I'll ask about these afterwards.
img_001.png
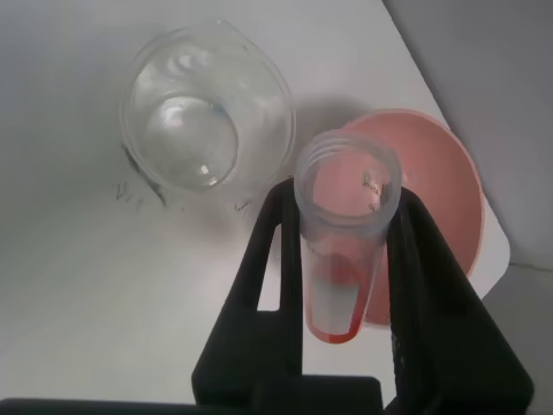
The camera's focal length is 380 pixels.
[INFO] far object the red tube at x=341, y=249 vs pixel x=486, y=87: Pixel x=486, y=87
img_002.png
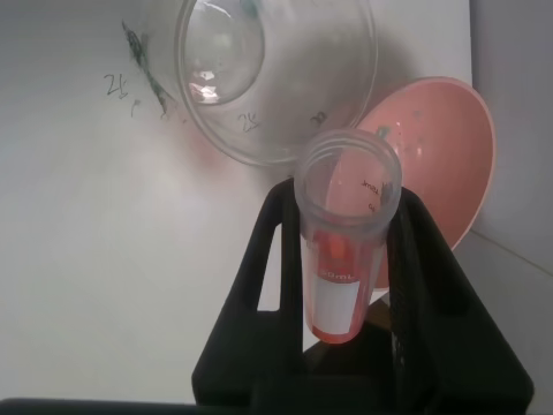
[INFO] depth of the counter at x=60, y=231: 9.0 inches
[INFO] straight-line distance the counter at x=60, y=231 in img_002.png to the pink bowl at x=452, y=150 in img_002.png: 10.8 inches
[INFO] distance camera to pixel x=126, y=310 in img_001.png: 10.4 inches
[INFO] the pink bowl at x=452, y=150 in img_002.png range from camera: 11.1 inches
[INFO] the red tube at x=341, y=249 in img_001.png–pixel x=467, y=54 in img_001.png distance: 10.3 inches
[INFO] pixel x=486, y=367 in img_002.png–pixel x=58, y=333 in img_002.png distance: 10.5 inches
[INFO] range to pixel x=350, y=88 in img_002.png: 10.7 inches
